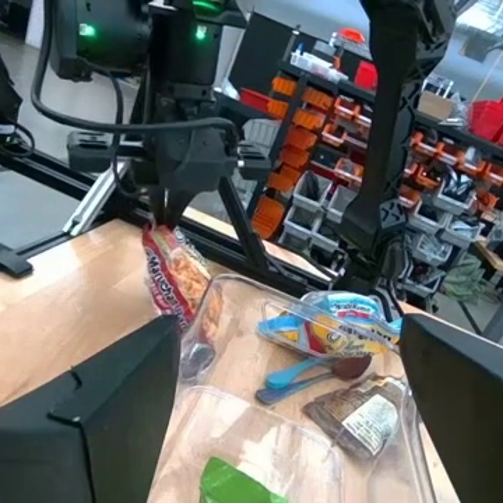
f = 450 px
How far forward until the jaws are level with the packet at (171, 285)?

11.0 in

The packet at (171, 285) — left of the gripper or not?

Yes

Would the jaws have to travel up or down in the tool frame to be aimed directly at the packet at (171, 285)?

Down

